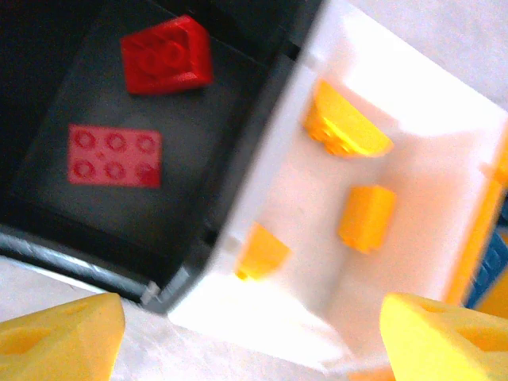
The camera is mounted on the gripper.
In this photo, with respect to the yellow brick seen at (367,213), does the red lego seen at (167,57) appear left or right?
left
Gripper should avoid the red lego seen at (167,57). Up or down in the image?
down
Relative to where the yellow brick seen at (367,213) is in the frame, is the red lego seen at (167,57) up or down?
up
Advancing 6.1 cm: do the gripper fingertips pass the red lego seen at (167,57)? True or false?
False.
